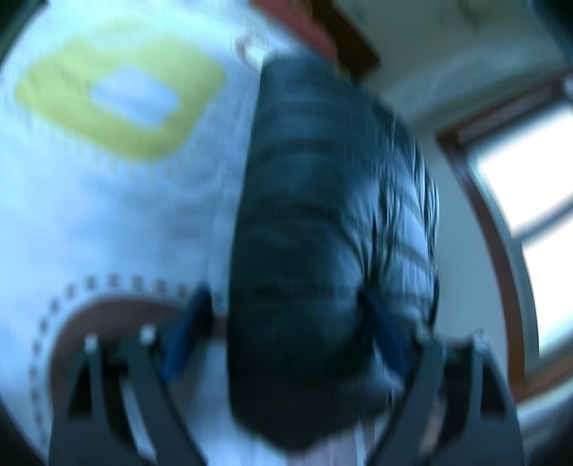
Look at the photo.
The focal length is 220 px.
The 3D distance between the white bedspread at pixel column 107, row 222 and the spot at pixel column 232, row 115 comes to 13.3 cm.
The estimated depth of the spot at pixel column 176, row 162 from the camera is 11.3 cm.
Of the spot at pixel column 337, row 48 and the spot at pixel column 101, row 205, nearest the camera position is the spot at pixel column 101, row 205.
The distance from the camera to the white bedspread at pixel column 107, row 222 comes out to 7.6 cm.
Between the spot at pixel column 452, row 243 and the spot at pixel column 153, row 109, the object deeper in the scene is the spot at pixel column 452, row 243.
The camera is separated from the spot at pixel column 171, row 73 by 12.6 cm.
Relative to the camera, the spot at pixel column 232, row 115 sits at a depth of 16.2 cm.
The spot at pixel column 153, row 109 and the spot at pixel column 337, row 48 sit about 171.4 cm from each other.
